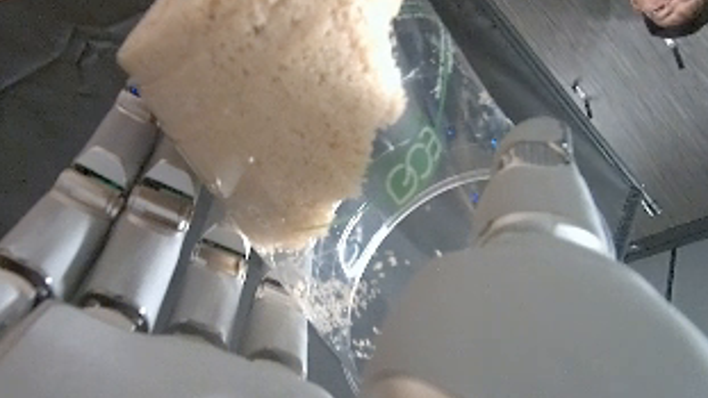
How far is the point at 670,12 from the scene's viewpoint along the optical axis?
1391 millimetres

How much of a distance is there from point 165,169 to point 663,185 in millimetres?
2591

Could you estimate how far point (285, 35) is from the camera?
9.5 cm

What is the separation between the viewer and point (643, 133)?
220.4 centimetres

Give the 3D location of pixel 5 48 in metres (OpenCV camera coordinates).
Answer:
(-0.359, -0.144, 0.468)

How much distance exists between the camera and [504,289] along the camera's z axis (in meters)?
0.064

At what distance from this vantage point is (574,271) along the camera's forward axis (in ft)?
0.220

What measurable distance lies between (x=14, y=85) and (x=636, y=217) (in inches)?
48.21

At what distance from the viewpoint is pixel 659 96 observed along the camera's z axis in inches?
81.67

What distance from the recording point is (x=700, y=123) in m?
2.117

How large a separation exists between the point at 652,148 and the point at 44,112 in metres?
2.292

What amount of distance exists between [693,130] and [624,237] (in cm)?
123.4

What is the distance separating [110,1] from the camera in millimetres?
572

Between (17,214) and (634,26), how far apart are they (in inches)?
78.11

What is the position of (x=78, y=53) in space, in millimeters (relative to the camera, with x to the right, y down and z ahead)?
(-302, -148, 511)

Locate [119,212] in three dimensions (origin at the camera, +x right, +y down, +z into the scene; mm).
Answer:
(-51, 3, 102)

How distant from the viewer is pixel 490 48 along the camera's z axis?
3.669 ft
